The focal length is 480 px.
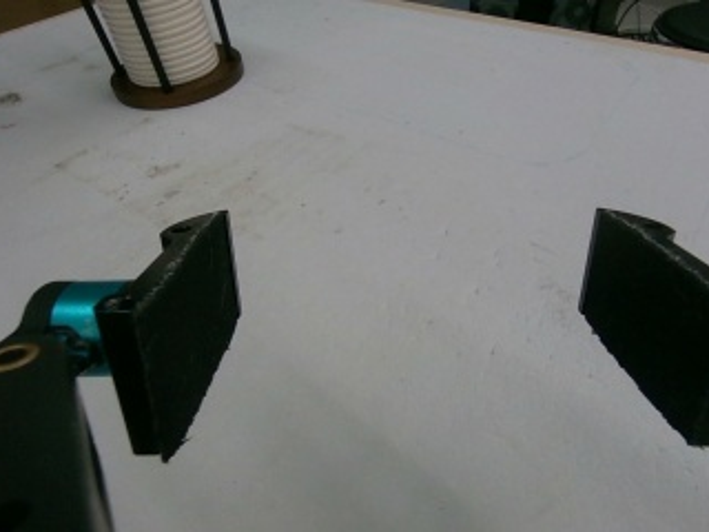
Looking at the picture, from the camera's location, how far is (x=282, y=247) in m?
0.25

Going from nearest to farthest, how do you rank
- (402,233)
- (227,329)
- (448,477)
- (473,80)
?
(227,329) → (448,477) → (402,233) → (473,80)

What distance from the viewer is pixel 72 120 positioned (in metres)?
0.37

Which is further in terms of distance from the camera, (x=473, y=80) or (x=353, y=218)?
(x=473, y=80)

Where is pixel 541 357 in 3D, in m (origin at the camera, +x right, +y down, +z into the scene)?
(0.075, 0.037, 0.189)

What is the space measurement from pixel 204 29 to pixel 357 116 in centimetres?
14.5

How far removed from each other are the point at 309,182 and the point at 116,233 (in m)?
0.11

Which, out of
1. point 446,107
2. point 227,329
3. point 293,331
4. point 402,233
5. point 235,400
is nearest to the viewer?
point 227,329

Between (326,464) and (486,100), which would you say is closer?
(326,464)

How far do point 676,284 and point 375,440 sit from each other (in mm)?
119

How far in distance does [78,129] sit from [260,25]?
221 millimetres

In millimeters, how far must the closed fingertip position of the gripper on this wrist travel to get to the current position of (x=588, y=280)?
43

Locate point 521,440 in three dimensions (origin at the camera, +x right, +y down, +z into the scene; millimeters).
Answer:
(59, 61, 167)

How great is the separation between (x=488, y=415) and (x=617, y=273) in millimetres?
93

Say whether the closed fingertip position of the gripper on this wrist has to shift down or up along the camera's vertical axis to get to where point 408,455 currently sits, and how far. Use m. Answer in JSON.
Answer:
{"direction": "down", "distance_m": 0.059}

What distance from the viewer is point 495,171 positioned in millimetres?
279

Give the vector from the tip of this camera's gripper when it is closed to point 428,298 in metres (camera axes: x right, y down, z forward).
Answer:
(0.021, 0.008, 0.104)

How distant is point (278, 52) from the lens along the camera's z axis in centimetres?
43.7

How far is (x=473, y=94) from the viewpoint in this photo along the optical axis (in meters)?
0.35

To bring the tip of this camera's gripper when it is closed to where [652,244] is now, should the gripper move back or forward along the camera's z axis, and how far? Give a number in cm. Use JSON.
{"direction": "back", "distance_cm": 2.5}

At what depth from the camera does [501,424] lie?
0.17 m

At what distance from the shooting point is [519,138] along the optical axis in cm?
30.3

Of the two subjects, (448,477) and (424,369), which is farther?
(424,369)

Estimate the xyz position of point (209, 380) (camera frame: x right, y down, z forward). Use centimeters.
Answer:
(-2.8, 2.2, 9.6)

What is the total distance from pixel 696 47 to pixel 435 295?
1.01m

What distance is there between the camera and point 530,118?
12.56 inches

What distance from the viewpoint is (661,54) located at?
0.37m
